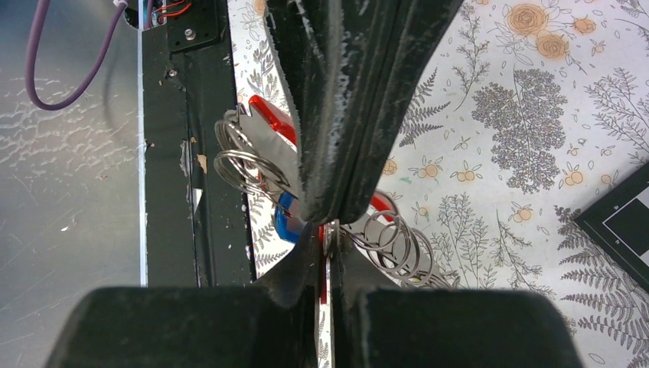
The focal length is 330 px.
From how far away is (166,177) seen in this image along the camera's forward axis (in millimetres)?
384

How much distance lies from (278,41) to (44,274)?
0.446 metres

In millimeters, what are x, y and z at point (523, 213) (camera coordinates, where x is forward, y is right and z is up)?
(310, 184, -24)

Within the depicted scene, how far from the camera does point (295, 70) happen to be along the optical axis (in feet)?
0.343

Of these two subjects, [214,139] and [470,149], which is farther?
[214,139]

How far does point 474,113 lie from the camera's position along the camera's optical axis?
1.115 ft

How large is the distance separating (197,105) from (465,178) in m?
0.318

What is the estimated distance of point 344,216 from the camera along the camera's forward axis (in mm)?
86

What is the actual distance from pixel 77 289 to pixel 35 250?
0.082 m

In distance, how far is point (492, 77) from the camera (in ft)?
1.133

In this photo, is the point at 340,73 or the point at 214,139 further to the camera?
the point at 214,139

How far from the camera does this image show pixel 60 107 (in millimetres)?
397

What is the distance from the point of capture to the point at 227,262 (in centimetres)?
34.9

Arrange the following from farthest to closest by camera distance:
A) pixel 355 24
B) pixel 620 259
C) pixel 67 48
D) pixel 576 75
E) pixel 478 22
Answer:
pixel 67 48
pixel 478 22
pixel 576 75
pixel 620 259
pixel 355 24

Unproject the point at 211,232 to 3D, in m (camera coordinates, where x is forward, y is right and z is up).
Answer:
(0.360, -0.127, -0.049)

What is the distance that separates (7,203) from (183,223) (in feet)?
0.838

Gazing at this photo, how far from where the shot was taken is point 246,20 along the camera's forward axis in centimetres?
42.0

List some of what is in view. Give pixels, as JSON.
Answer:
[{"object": "keyring", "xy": [321, 296]}, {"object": "blue tag", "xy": [287, 222]}, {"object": "red tag", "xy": [271, 119]}, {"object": "flat grey key", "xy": [264, 149]}]
